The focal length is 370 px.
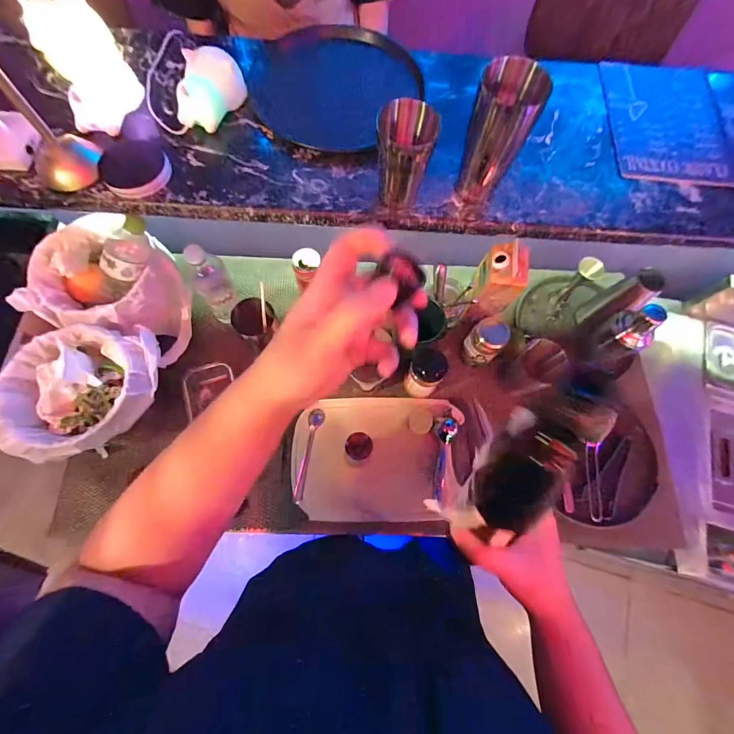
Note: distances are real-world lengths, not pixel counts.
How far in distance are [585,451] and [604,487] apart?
0.075 metres

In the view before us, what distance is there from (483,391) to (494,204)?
0.378m

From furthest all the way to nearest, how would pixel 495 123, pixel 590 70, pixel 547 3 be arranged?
1. pixel 547 3
2. pixel 590 70
3. pixel 495 123

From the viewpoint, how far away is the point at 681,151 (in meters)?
0.681

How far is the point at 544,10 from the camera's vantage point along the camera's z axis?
1093 millimetres

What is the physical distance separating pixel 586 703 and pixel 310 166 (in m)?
0.782

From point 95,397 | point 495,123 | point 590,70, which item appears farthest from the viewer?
point 590,70

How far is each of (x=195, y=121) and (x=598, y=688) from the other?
36.76 inches

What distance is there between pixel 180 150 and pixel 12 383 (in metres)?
0.472

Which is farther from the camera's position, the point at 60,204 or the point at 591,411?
the point at 591,411

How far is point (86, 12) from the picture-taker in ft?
2.261

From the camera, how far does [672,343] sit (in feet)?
2.896

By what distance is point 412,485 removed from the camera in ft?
2.333

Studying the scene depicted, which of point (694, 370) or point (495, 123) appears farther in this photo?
point (694, 370)

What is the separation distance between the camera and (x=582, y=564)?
5.075ft

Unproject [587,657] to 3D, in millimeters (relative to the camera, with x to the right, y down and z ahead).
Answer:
(216, 285, 360)

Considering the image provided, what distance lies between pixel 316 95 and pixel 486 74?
36.8 cm

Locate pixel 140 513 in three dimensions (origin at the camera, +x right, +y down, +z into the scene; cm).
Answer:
(-19.5, 12.6, 31.6)

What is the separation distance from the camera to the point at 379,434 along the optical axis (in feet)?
2.421

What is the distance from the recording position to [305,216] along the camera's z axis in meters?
0.605

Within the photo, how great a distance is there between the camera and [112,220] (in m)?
0.704

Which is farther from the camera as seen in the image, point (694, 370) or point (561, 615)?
point (694, 370)

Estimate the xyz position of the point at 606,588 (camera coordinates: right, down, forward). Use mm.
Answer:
(984, 909, 1506)
